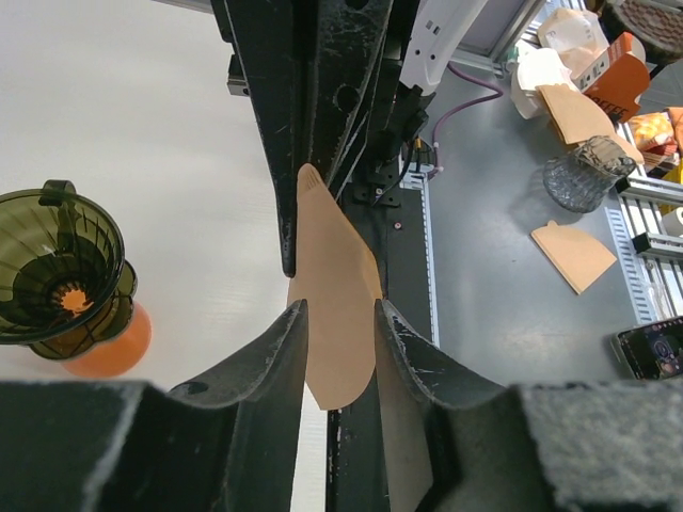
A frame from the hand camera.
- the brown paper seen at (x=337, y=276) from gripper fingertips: 20 millimetres
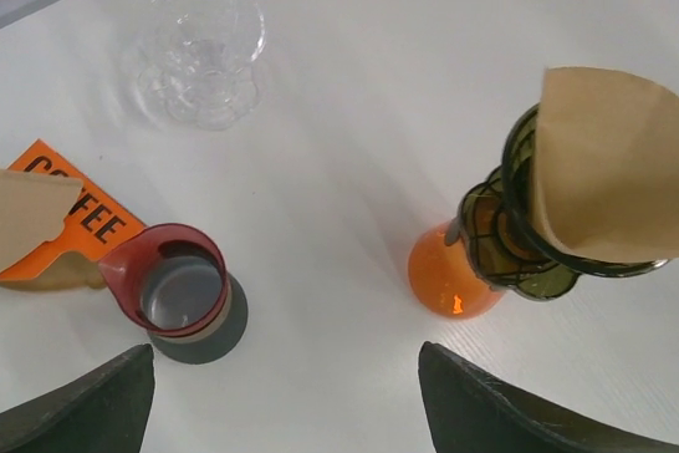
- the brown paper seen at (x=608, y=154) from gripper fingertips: 222 millimetres
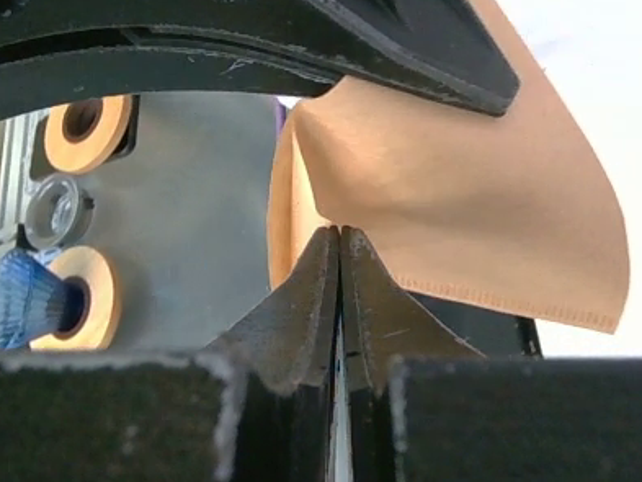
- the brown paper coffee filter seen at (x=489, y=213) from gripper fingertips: 36 millimetres
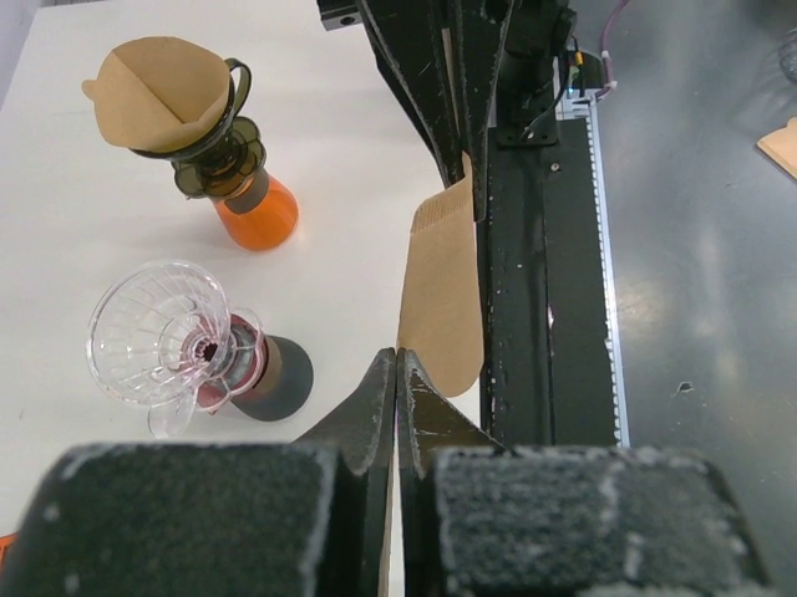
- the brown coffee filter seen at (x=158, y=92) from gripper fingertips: 399 millimetres
